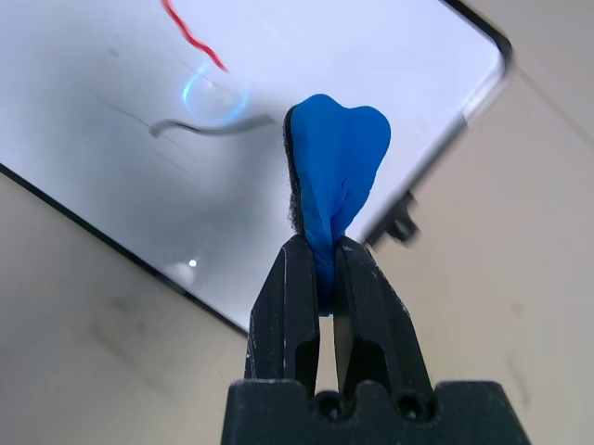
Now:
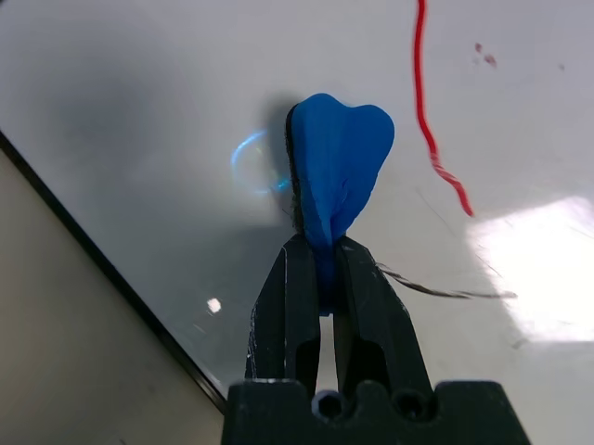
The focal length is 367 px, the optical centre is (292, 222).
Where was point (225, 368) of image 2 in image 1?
[105, 229]
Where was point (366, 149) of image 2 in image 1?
moved
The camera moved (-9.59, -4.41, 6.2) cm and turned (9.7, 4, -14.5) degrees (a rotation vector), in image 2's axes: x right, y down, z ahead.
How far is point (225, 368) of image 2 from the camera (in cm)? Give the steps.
In image 1: (105, 229)
Lens distortion: small
Without the rotation = (105, 229) rotated by (-9.7, -4, 14.5) degrees = (67, 240)
Shift in x = 67 − 225 = -158 px
Pixels from centre = 67 − 292 = -225 px
Depth = (focal length × move right − pixels from centre × move ahead) ÷ shift = (367 × (-9.59) − (-225) × 6.2) ÷ (-158) = (-3519.53 − (-1395)) ÷ (-158) = -2124.53 ÷ (-158) = 13.4 cm
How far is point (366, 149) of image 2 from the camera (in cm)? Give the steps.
In image 1: it moved, so can't triangulate
Depth ≈ 12.1 cm
